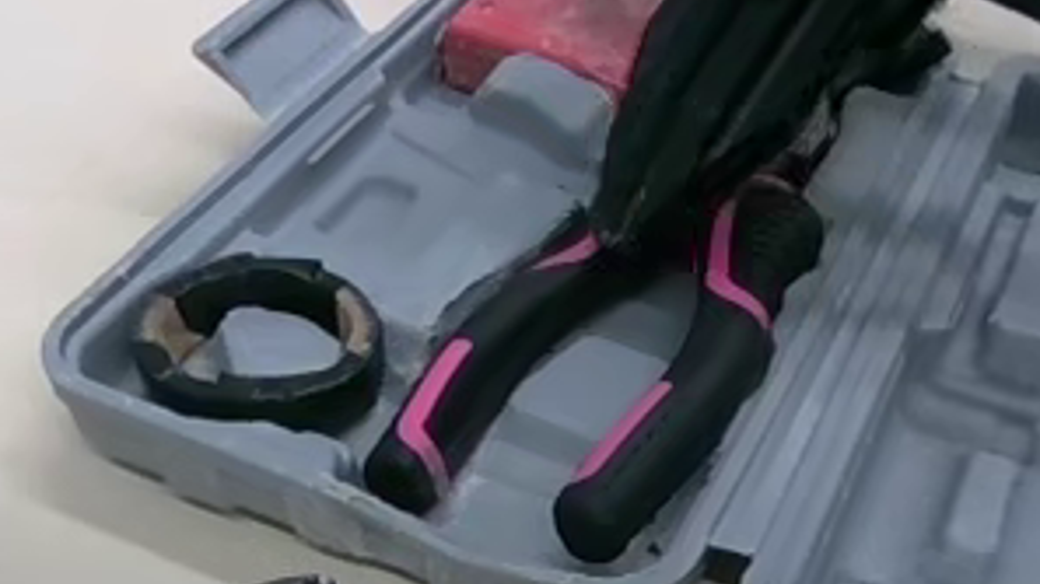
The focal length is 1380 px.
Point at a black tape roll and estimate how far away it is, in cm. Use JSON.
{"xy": [320, 400], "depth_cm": 24.0}
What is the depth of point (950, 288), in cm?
27.2
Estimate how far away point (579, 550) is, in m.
0.223
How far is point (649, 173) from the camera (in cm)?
25.3
